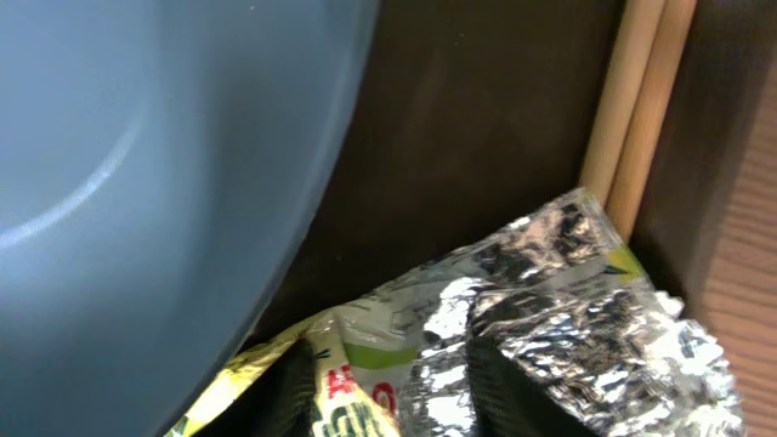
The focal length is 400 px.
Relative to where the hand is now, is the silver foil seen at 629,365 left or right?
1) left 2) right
2
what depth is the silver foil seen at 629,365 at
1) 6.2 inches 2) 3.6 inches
2
